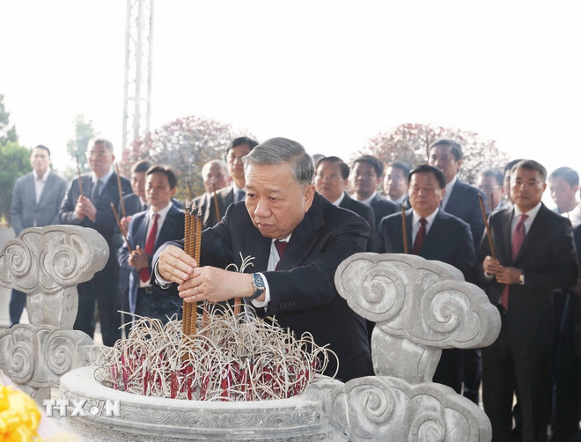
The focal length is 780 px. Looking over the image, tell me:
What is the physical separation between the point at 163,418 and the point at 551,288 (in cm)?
334

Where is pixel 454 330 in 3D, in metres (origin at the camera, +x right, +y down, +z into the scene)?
(0.48, 0.32, 2.29)

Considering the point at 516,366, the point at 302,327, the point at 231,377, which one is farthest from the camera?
the point at 516,366

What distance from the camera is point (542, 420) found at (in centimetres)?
492

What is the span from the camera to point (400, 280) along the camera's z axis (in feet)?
7.97

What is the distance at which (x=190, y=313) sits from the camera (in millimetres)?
2508

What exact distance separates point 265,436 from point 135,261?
392cm

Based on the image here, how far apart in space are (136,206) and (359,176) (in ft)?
7.39

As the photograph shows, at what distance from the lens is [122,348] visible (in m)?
2.59

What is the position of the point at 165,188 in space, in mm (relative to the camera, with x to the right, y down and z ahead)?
(-1001, -256, 6262)

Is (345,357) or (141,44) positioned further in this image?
(141,44)

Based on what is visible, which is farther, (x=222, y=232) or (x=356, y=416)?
(x=222, y=232)

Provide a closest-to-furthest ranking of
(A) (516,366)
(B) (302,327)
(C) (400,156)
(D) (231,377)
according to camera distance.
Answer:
1. (D) (231,377)
2. (B) (302,327)
3. (A) (516,366)
4. (C) (400,156)

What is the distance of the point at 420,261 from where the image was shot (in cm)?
242

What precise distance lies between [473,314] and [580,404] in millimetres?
3508

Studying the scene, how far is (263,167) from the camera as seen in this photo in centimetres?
270

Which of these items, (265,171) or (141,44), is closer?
(265,171)

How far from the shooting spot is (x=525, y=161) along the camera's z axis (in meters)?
5.13

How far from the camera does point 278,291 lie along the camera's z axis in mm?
2605

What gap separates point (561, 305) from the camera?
5562 mm

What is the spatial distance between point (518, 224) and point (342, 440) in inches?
121

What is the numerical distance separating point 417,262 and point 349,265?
0.75ft

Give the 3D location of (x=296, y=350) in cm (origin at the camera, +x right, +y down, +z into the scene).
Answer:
(2, 42, 255)
